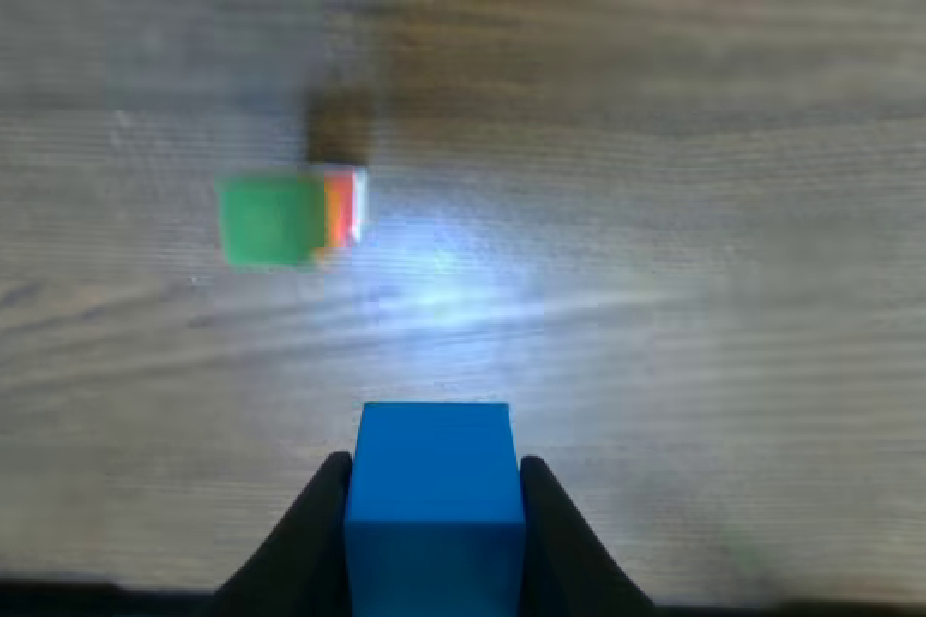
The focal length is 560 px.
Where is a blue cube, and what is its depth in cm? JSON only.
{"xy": [436, 516], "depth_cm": 7.8}
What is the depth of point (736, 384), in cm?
28.8
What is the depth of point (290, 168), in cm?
26.0
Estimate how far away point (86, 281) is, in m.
0.283
